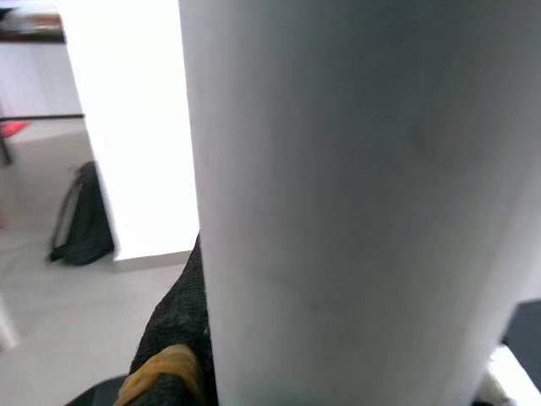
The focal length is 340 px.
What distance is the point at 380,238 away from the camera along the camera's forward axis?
4.5 centimetres

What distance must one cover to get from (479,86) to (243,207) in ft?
0.112

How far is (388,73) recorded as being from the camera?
39 millimetres

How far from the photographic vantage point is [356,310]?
5.1 cm

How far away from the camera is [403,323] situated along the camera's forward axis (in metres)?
0.053

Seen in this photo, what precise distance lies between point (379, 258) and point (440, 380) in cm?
3.2

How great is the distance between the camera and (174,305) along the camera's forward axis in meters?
0.065

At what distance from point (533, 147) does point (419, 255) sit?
0.020m

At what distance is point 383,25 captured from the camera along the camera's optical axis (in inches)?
1.50

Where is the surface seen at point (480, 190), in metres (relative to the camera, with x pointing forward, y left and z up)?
(0.045, -0.028, 0.001)

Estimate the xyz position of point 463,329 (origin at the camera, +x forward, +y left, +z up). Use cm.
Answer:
(5.7, -3.3, -2.2)

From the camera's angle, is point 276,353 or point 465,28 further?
point 276,353

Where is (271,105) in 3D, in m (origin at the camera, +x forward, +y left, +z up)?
(0.044, 0.000, 0.012)

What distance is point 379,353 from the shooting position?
56 millimetres

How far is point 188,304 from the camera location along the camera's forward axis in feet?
0.214

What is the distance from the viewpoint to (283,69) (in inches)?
1.67

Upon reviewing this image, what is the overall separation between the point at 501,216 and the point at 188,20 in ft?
0.173

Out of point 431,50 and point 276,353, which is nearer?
point 431,50

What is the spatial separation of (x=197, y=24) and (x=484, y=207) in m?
0.047

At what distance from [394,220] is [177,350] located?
1.70 inches
